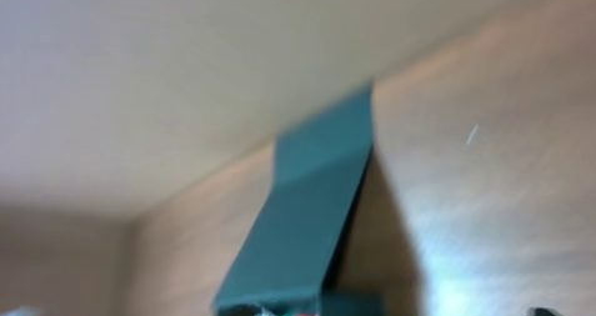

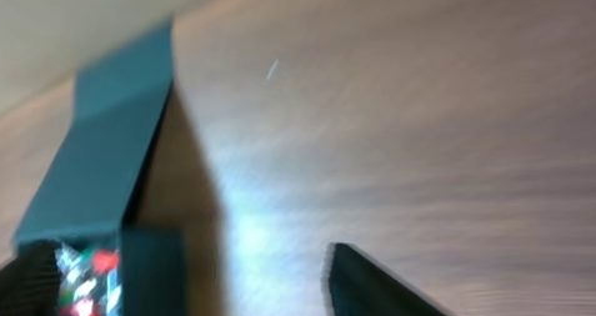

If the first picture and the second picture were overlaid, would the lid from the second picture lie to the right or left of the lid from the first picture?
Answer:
Left
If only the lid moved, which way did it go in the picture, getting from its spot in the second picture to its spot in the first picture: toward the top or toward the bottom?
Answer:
Toward the bottom
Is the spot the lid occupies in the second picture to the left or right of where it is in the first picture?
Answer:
Left
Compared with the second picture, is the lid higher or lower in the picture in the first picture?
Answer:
Lower
